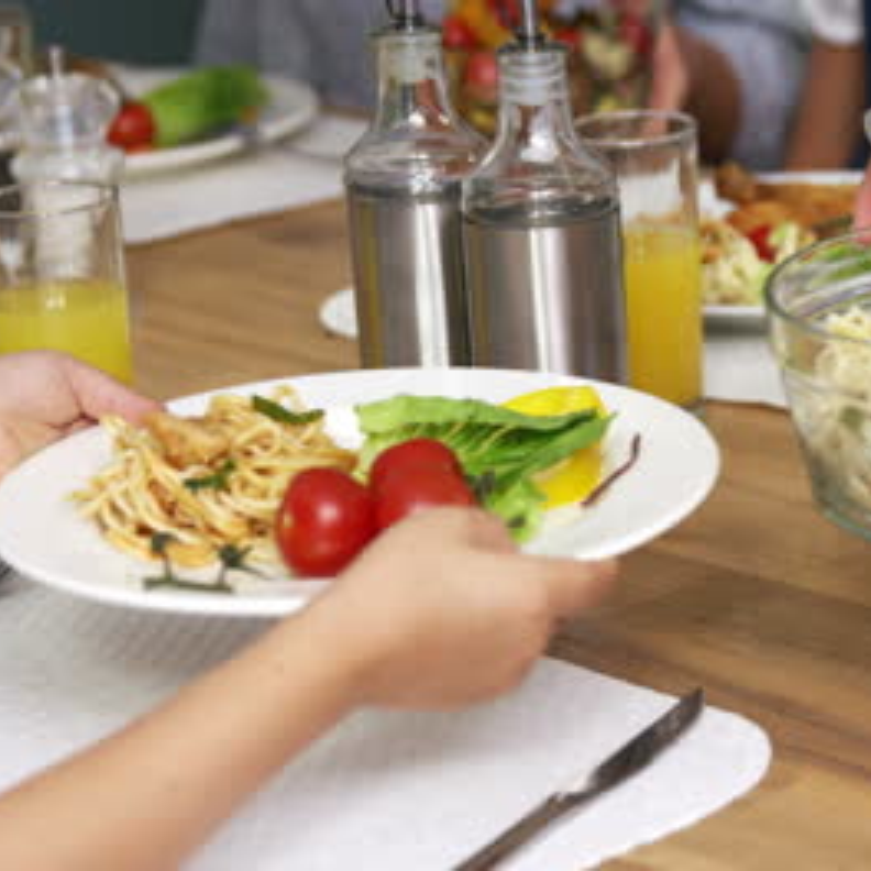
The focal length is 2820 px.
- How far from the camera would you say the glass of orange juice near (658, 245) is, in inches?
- Depth: 51.4in.
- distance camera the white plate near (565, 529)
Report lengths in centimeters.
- About 103.8cm from the camera.
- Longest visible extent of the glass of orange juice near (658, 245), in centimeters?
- Maybe 13.8cm.
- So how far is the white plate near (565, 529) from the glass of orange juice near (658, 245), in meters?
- 0.296m or so.
